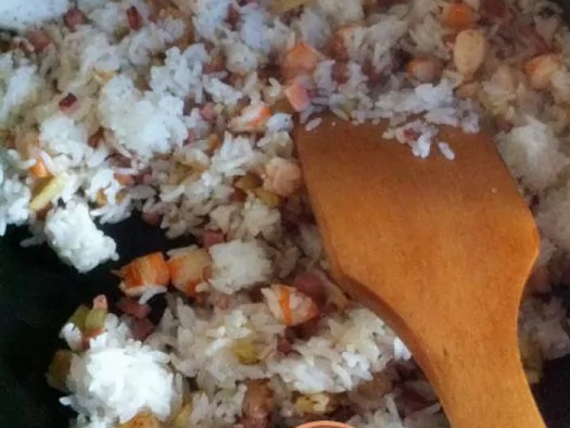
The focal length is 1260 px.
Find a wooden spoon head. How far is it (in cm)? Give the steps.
Pixel: (420, 227)
Opposite edges: (296, 138), (520, 297)
Apparent span = √((520 − 296)² + (297 − 138)²) = 275 px
Actual span ≈ 9.0 cm
Distance from the camera = focal length × actual span / apparent span = 1260 × 9.0 / 275 = 41.2 cm
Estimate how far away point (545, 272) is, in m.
0.44
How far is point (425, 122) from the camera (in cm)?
44.2
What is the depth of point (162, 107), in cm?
45.2
